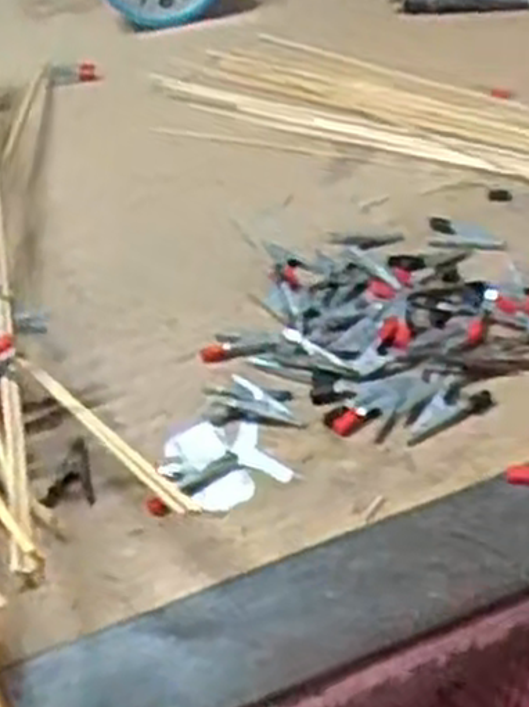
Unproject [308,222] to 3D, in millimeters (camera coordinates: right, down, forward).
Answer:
(26, -78, 642)

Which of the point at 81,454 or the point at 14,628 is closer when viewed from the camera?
the point at 14,628

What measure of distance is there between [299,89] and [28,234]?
253 mm

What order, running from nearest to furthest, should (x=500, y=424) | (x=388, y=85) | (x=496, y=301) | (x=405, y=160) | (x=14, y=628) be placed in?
(x=14, y=628)
(x=500, y=424)
(x=496, y=301)
(x=405, y=160)
(x=388, y=85)

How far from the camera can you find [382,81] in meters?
0.78

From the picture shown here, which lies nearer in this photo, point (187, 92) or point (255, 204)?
point (255, 204)

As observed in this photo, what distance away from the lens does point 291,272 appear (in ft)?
1.94

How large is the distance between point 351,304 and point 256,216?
0.363 ft

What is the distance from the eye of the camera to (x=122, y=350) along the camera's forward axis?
1.844 feet

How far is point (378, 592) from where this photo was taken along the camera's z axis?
424mm

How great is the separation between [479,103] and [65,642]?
47.3 centimetres

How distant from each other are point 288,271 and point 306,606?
0.719 ft

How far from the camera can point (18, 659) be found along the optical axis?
41.2cm

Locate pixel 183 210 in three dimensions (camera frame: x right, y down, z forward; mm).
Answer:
(-51, -90, 671)

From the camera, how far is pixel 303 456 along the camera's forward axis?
491mm

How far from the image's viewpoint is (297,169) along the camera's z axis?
0.69m

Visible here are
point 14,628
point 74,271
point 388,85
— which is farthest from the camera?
point 388,85

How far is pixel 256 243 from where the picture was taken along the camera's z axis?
627mm

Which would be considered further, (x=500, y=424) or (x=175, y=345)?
(x=175, y=345)

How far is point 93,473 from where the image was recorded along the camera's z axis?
1.618 ft

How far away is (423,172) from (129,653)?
0.38 metres

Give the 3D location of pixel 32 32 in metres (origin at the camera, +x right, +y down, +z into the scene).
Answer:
(-0.198, -0.274, 0.902)

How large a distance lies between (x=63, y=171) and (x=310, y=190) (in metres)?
0.17
